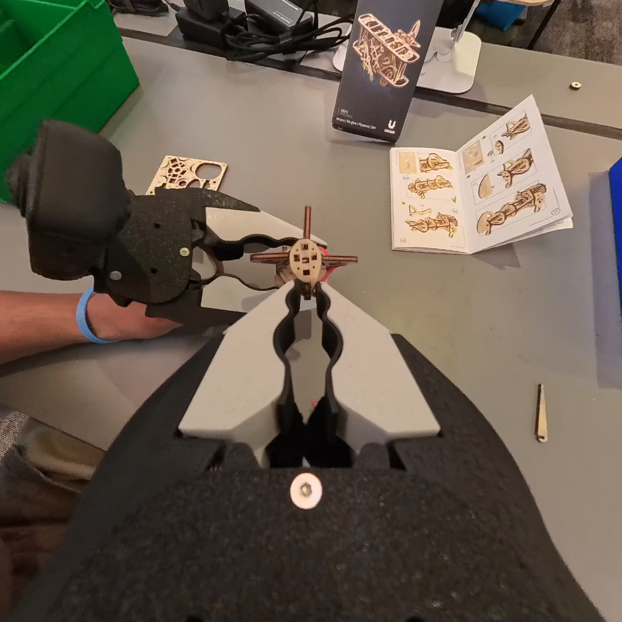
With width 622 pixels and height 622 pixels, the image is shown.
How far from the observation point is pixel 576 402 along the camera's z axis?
9.79 inches

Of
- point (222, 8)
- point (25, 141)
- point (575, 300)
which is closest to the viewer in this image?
point (575, 300)

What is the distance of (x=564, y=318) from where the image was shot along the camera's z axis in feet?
0.912

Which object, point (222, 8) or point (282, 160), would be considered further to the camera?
point (222, 8)

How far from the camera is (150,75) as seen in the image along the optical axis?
0.433m

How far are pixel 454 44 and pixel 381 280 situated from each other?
451mm

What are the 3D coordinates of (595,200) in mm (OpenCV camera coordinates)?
(360, -140, 331)

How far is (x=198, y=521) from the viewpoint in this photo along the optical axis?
0.150ft

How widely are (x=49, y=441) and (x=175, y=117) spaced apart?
0.455m

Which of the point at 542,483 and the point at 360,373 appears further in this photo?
the point at 542,483

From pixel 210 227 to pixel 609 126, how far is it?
0.575m

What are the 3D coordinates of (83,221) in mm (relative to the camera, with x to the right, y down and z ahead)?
(-81, -32, 93)

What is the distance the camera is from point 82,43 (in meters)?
0.329

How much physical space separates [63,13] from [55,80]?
156 mm

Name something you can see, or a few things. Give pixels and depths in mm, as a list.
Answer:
- green bin (57, 63): 310 mm
- cut-out wooden sheet (188, 175): 353 mm
- black model box (380, 67): 320 mm
- open instruction booklet (478, 188): 319 mm
- wooden stick (540, 414): 242 mm

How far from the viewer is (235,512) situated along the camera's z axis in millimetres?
47

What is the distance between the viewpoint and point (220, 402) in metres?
0.071

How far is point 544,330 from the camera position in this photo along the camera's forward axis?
274mm
